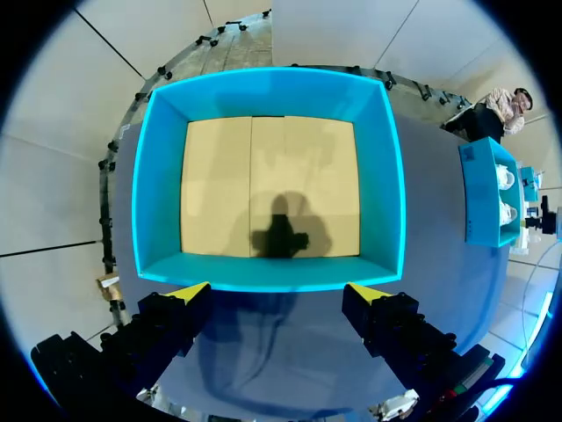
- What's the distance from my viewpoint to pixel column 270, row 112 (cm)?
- 32.4cm
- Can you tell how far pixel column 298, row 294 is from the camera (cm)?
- 34.4cm
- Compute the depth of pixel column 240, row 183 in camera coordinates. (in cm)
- 33.8cm
